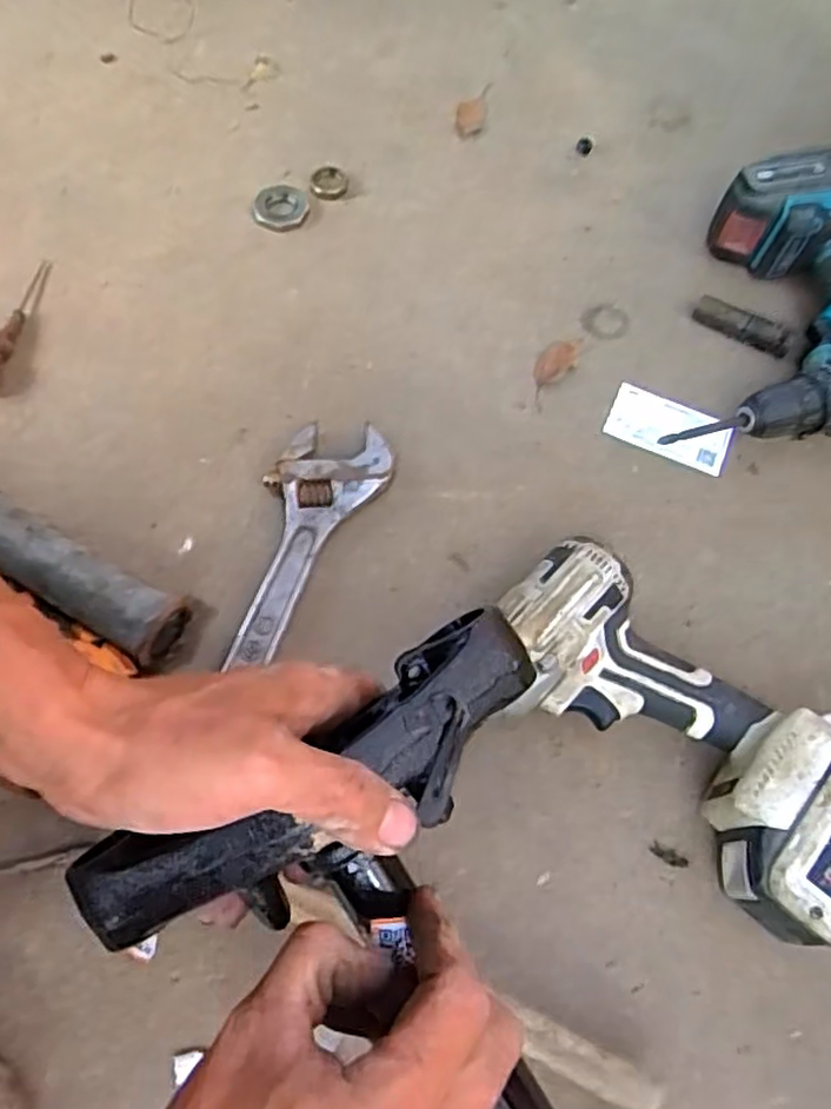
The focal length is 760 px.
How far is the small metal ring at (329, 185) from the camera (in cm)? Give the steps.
Endpoints: (309, 183), (349, 183)
Real size ≈ 3.5 cm
Apparent size = 349 - 309 = 40 px
Distance = focal length · real size / apparent size = 760 · 3.5 / 40 = 66.5 cm
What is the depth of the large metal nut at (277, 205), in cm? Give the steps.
Endpoints: (250, 208), (310, 208)
Real size ≈ 5.1 cm
Apparent size = 310 - 250 = 60 px
Distance = focal length · real size / apparent size = 760 · 5.1 / 60 = 64.6 cm
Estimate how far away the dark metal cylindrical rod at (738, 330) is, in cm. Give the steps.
Endpoints: (693, 306), (792, 346)
Real size ≈ 8.5 cm
Apparent size = √((792 - 693)² + (346 - 306)²) = 107 px
Distance = focal length · real size / apparent size = 760 · 8.5 / 107 = 60.4 cm
